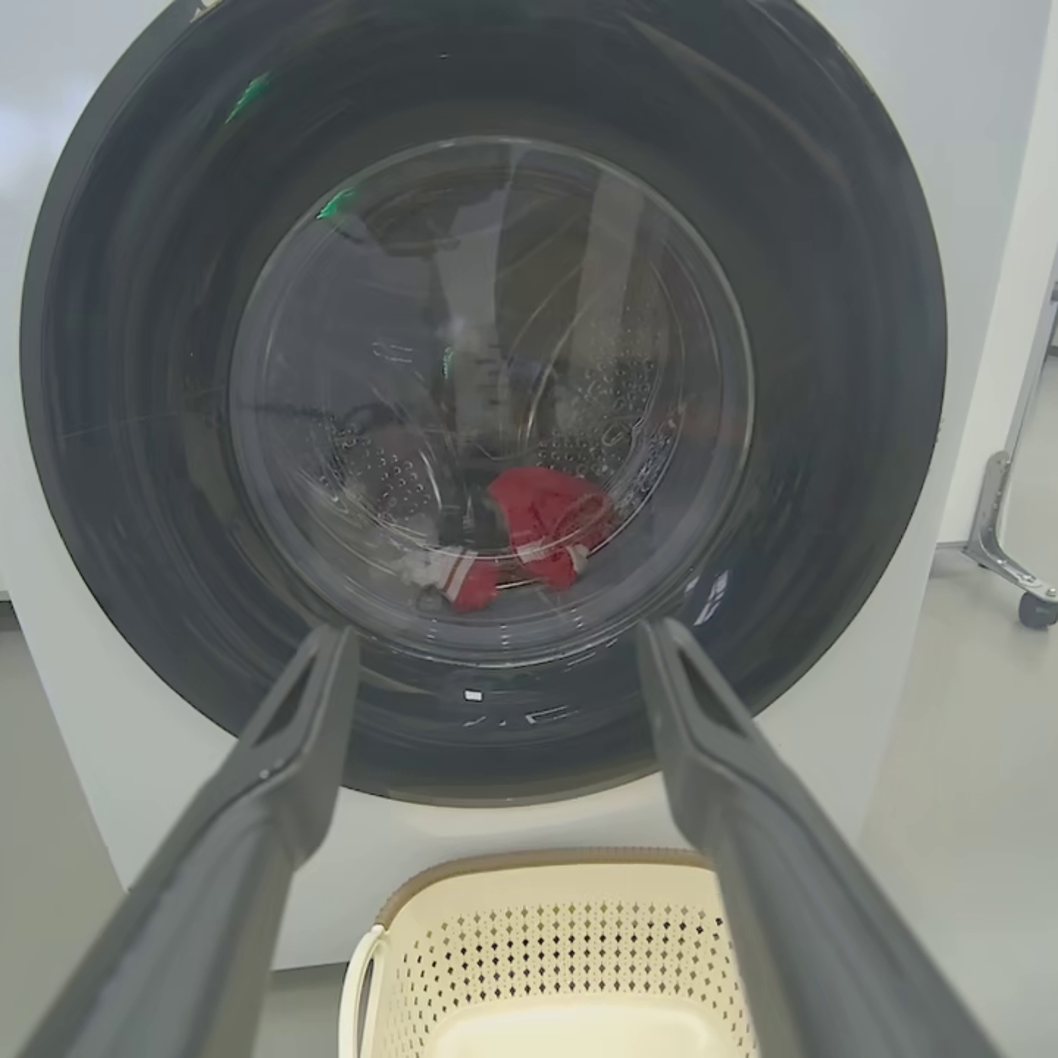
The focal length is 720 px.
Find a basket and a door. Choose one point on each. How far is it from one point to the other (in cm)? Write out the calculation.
Basket: at (560, 942), depth: about 50.0 cm
Door: at (132, 441), depth: about 35.0 cm
Gap in the image plane: about 40.4 cm
Depth gap = 50.0 - 35.0 = 15.0 cm
Straight-line distance = sqrt(gap in the image plane^2 + depth gap^2) = sqrt(40.4^2 + 15.0^2) = 43.1 cm
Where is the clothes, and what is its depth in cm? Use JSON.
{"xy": [544, 515], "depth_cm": 49.2}
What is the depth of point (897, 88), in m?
0.339
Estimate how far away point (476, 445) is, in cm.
46.7
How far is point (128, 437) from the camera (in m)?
0.346
